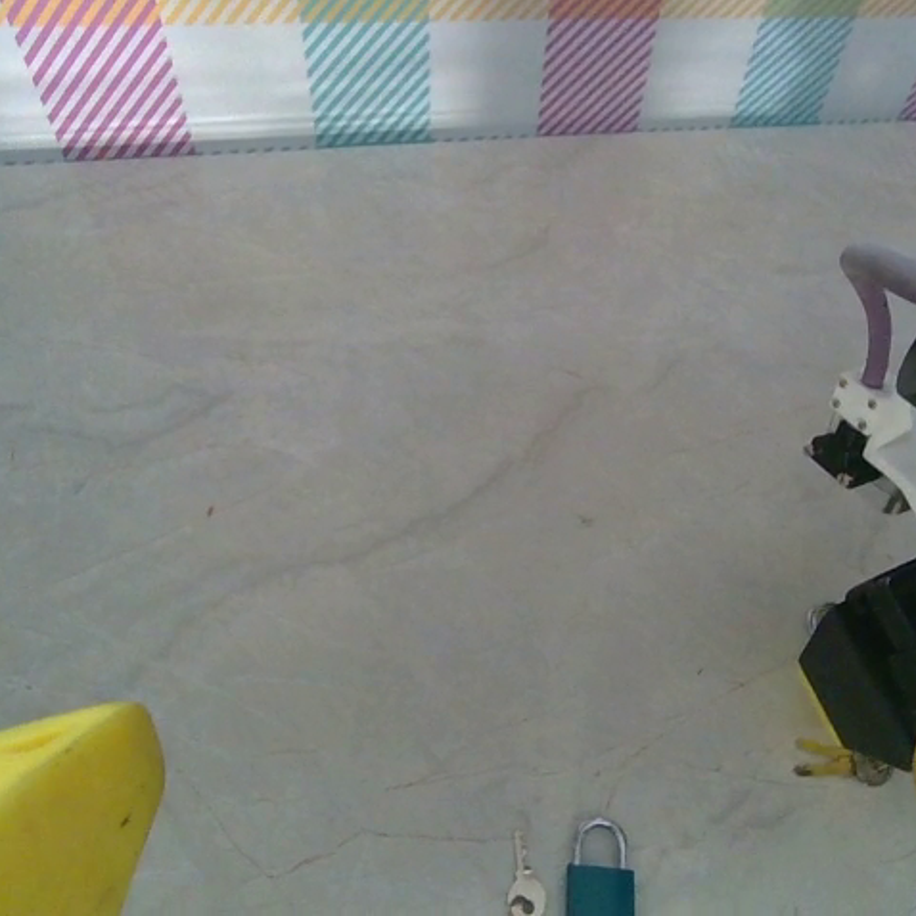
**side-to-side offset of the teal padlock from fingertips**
right: 2.2 cm

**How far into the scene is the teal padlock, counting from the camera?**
26.6 cm

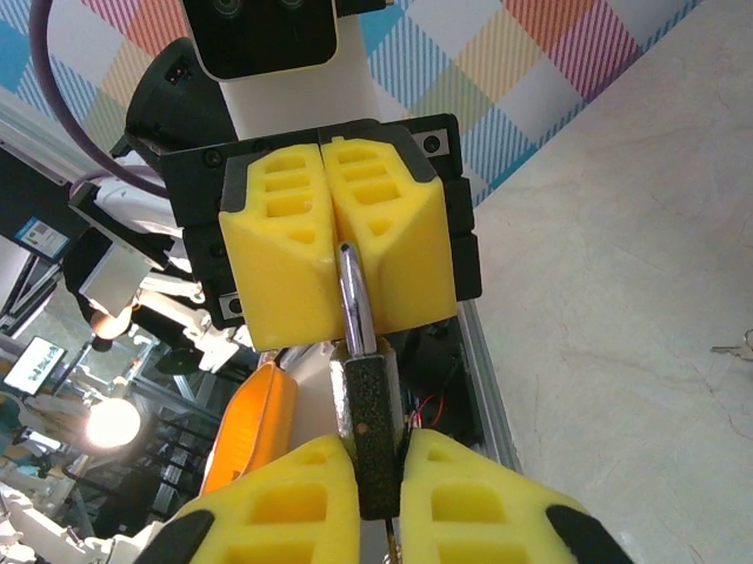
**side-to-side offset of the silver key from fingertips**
right: 23.7 cm

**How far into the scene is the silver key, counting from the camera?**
29.4 cm

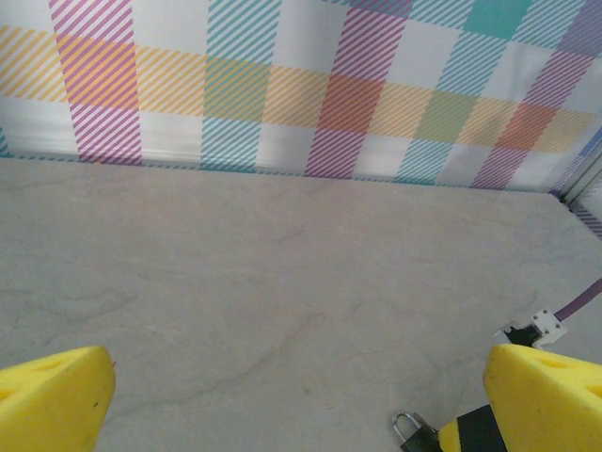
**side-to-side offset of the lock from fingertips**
right: 11.1 cm

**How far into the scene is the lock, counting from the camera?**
33.0 cm

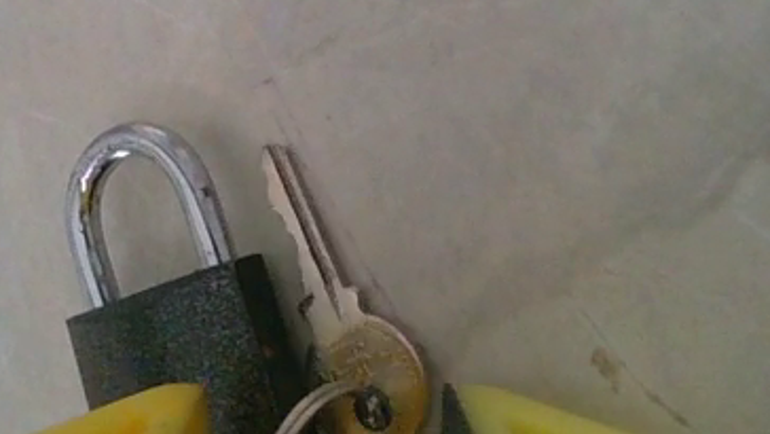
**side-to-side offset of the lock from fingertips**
left: 1.4 cm

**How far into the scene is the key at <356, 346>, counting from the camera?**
10.2 cm

